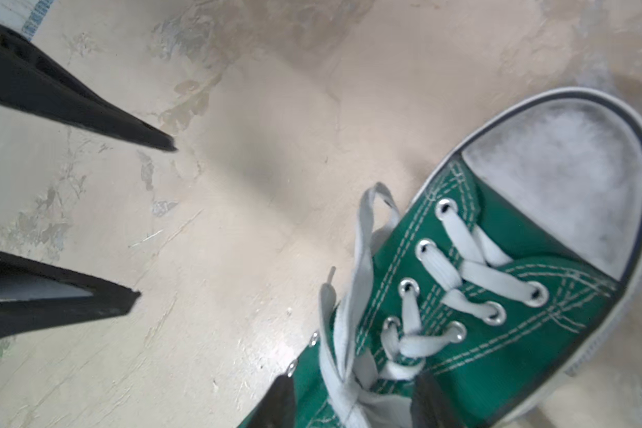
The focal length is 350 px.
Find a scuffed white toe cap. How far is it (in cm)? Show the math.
Pixel: (560, 158)
Edge pixels: (535, 222), (622, 106)
Size in pixels = √((622 − 535)² + (222 − 106)²) = 145 px
True size ≈ 5.2 cm
Distance = focal length × true size ÷ size in pixels = 350 × 5.2 ÷ 145 = 12.6 cm
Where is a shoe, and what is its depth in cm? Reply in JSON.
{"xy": [494, 283], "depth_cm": 13.2}
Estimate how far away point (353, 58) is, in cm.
23.0
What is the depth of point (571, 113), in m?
0.133
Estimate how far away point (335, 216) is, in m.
0.211
